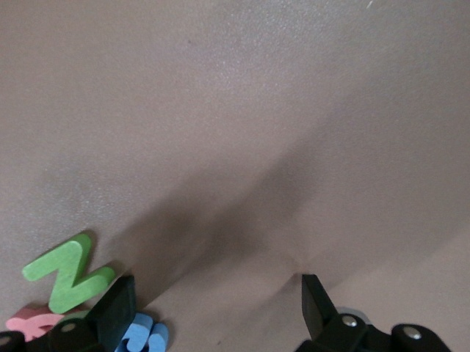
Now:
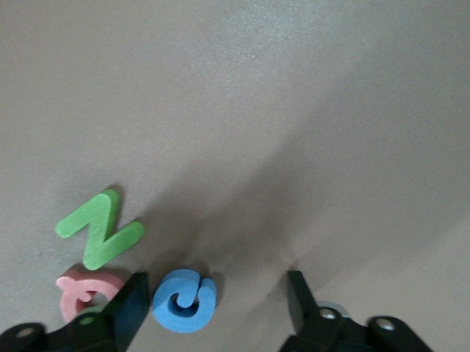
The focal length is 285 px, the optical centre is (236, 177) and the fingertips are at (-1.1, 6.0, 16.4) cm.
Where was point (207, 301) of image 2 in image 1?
[157, 347]
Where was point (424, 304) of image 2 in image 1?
out of view
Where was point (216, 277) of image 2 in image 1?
[168, 323]
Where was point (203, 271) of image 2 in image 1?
[157, 318]
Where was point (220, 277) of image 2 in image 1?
[172, 324]
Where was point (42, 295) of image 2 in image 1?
out of view
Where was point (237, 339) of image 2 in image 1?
out of view
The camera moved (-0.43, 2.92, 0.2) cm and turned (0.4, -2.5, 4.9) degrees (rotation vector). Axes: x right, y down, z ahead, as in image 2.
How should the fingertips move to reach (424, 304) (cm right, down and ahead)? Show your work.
Same point in image 1: out of view, so can't triangulate
Estimated depth ~ 15.2 cm
Right of the camera ~ 10.2 cm
Down from the camera ~ 6.9 cm
From the fingertips = (right, down, depth) - fingertips = (10.2, 6.9, 15.2) - (-1.1, 6.0, 16.4) = (11.3, 0.9, -1.2) cm
Between the fingers? no
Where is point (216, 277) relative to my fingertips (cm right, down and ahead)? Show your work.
Same point in image 1: (168, 323)
Lens distortion: small
With the camera's turn undone = (168, 323) rotated by (-0.4, 2.5, -4.9) degrees = (193, 329)
Disparity in y = 329 - 277 = 52 px
Pixels from centre = 329 - 177 = 152 px
Depth = (focal length * move down - pixels from centre * move ahead) / disparity = (285 * 2.92 - 152 * 0.2) / 52 = (832.2 - 30.4) / 52 = 801.8 / 52 = 15.4 cm
Right of the camera = (x - centre x) * depth / focal length = (216 - 236) * 15.4 / 285 = -1.1 cm
Down from the camera = (y - centre y) * depth / focal length = (277 - 177) * 15.4 / 285 = 5.4 cm
From the fingertips = (right, down, depth) - fingertips = (-1.1, 5.4, 15.4) - (-1.1, 6.0, 16.4) = (0.0, -0.6, -1.0) cm
Between the fingers? yes
